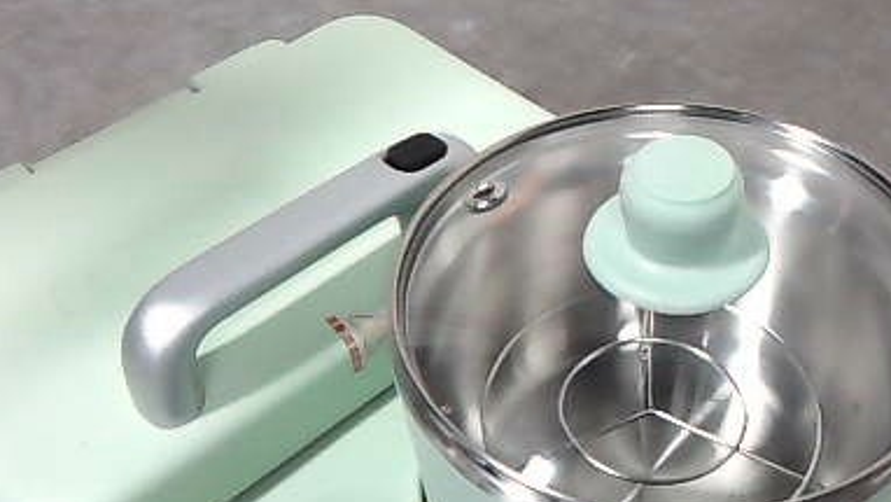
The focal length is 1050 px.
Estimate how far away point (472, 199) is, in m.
0.320
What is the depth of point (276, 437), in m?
0.347
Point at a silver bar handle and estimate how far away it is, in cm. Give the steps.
Position in the image: (211, 286)
Opposite edges: (130, 394), (393, 145)
Apparent size = sqrt((393 - 130)**2 + (394 - 145)**2) = 362 px
True size ~ 11.7 cm
Distance = focal length * true size / apparent size = 1050 * 11.7 / 362 = 33.9 cm
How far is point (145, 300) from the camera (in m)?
0.317
